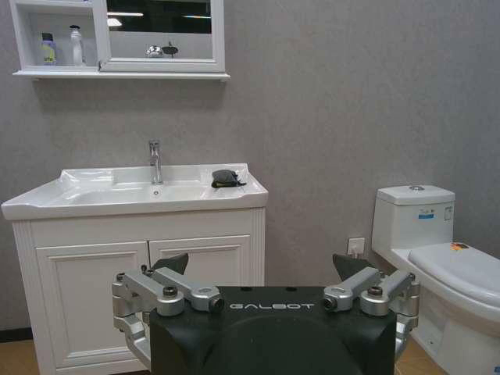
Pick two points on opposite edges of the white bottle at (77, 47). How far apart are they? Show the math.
Physical span ~ 15.1 cm
Edge pixels: (75, 25), (80, 66)
Span in pixels = sqrt((80 - 75)**2 + (66 - 25)**2) = 41 px
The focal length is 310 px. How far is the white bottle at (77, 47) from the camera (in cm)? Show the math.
Distance = focal length * physical span / span in pixels = 310 * 15.1 / 41 = 114.2 cm
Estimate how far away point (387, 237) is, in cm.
145.8
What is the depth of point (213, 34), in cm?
118.5
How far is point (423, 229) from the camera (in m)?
1.424
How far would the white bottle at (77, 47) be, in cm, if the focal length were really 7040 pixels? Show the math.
Distance = focal length * physical span / span in pixels = 7040 * 15.1 / 41 = 2592.8 cm
